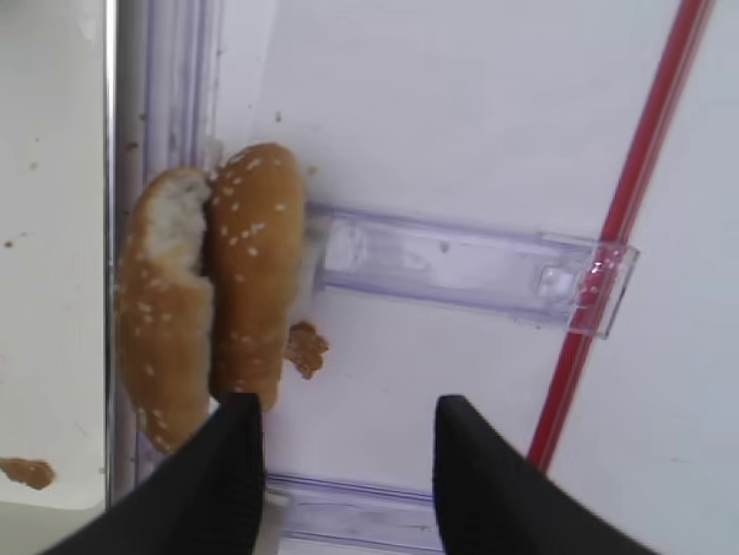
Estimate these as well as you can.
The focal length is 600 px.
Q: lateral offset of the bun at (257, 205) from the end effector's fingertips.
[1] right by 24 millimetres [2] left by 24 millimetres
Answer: 2
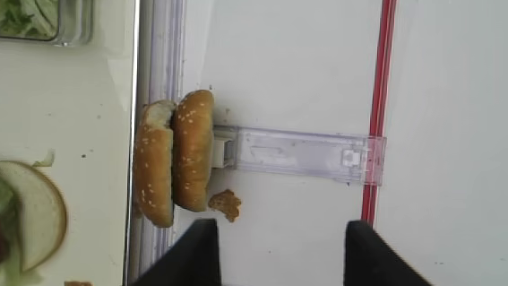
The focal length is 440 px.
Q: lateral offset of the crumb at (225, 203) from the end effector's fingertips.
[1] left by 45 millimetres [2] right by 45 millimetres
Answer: 1
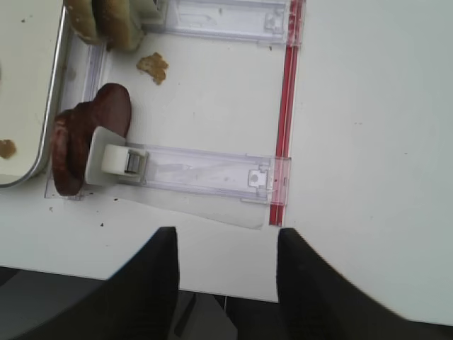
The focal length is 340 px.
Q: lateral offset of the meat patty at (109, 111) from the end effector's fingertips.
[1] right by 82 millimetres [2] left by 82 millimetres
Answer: 2
